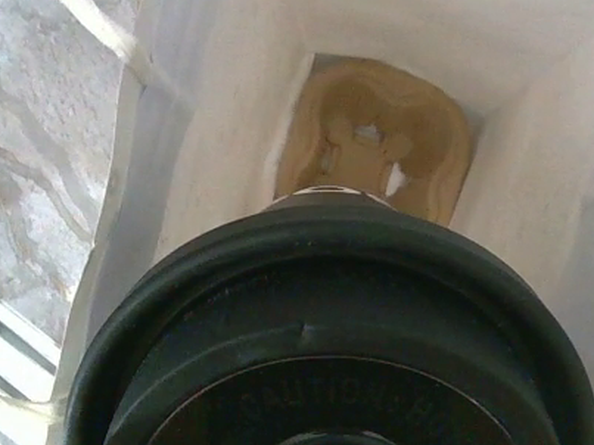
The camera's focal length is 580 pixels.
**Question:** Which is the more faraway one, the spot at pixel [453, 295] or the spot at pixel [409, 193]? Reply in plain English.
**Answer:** The more distant is the spot at pixel [409, 193].

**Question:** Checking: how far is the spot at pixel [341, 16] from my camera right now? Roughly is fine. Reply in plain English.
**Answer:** About 26 cm from the camera.

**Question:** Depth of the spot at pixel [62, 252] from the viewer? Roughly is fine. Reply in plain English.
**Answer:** 39 cm or so.

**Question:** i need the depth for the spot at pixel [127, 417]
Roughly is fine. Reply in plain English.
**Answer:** Somewhere near 7 cm.

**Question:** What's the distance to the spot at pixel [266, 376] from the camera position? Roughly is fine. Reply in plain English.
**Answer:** Around 7 cm.

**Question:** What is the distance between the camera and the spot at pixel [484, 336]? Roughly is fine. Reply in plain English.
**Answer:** About 8 cm from the camera.

